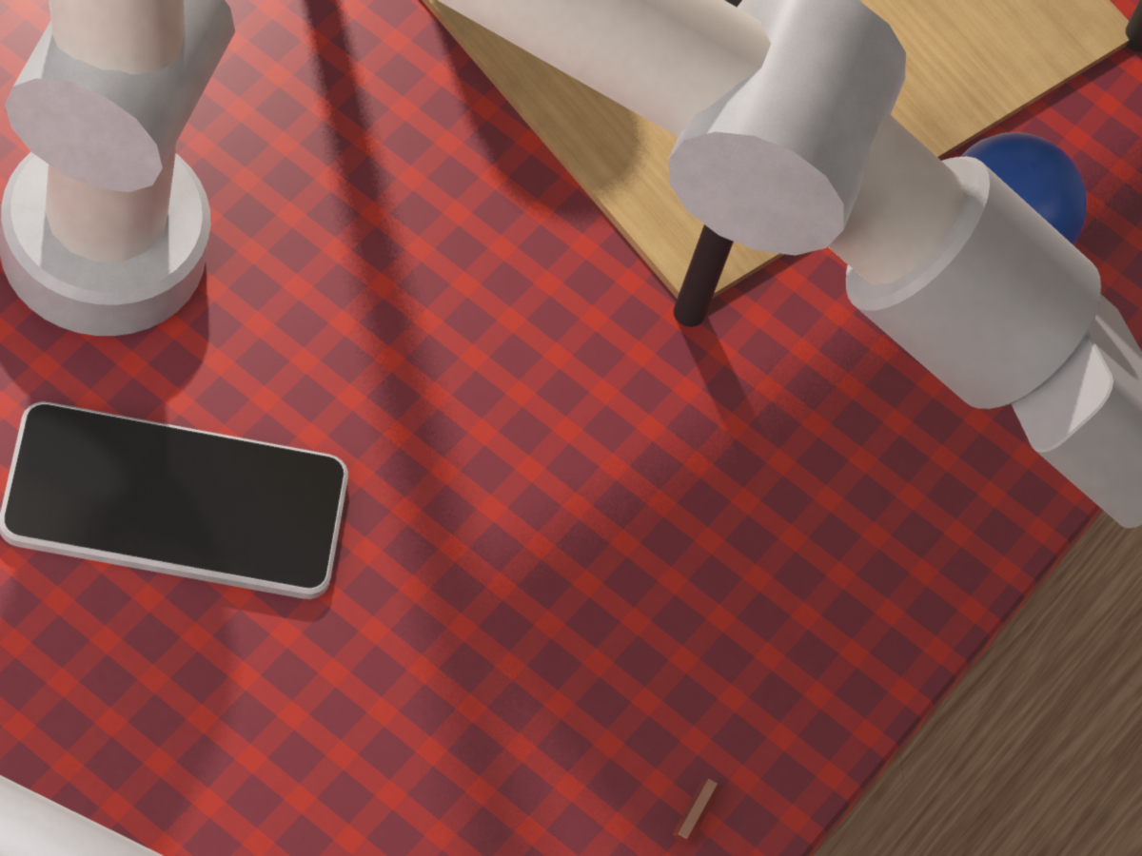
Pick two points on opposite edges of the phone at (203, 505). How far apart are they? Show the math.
Physical span ≈ 14.3 cm
Edge pixels: (11, 470), (337, 530)
Span in pixels = √((337 − 11)² + (530 − 470)²) = 331 px
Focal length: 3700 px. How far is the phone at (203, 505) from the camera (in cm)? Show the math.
Depth = focal length × physical span ÷ span in pixels = 3700 × 14.3 ÷ 331 = 159.8 cm
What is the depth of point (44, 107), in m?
1.509
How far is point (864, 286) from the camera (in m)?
1.427
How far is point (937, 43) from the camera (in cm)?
178.8
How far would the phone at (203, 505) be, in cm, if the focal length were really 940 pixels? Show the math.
Depth = focal length × physical span ÷ span in pixels = 940 × 14.3 ÷ 331 = 40.6 cm
